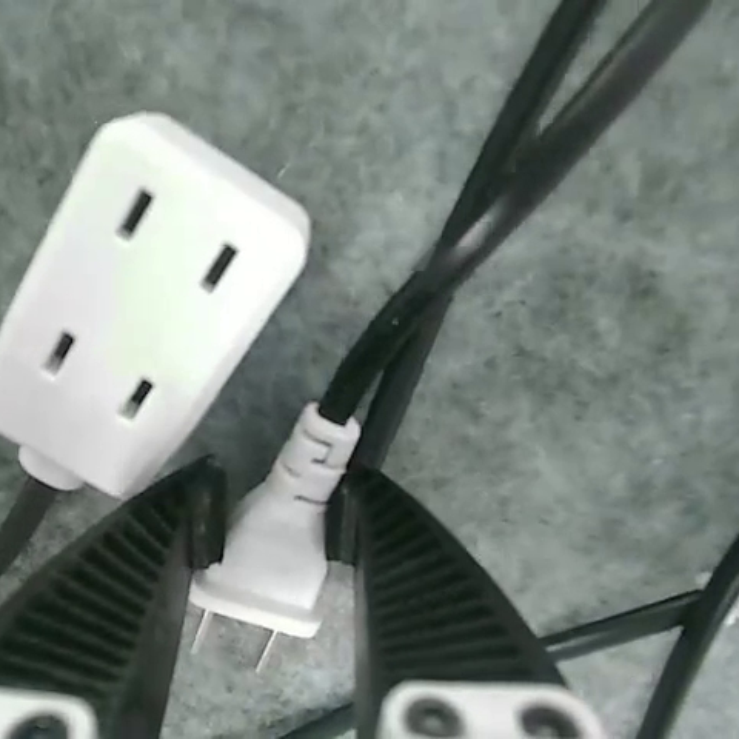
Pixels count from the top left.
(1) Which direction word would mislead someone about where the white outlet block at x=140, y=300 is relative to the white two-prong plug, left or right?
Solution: Right.
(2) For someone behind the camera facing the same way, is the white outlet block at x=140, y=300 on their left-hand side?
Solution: Yes.
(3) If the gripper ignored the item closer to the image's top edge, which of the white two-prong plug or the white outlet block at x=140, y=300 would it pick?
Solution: The white two-prong plug.
